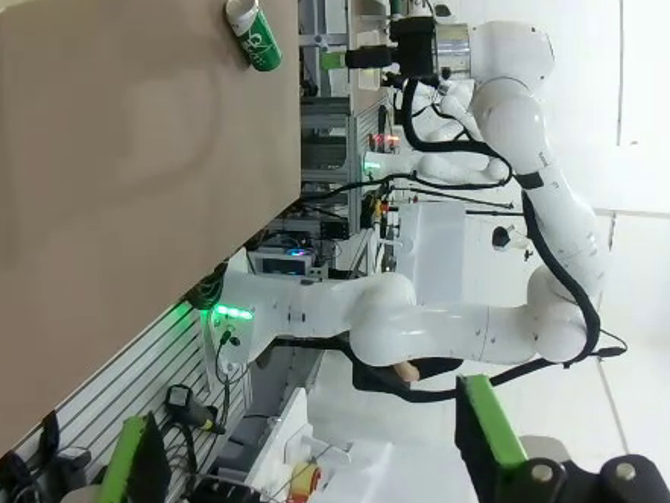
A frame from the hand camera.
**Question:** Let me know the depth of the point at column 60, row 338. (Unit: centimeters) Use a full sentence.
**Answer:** The point at column 60, row 338 lies at roughly 49.3cm from the camera.

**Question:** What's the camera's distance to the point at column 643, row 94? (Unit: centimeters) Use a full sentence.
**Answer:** The distance from the camera to the point at column 643, row 94 is 366.6cm.

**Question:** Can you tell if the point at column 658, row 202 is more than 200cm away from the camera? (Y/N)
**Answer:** Y

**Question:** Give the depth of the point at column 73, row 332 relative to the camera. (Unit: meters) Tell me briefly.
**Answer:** The point at column 73, row 332 sits 0.516m from the camera.

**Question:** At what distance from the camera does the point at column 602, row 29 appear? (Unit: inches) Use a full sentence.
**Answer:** The z-distance from the camera to the point at column 602, row 29 is 141.7in.

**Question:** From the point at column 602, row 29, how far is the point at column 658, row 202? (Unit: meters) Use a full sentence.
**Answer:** Measured point to point, the point at column 602, row 29 and the point at column 658, row 202 are 1.416m apart.

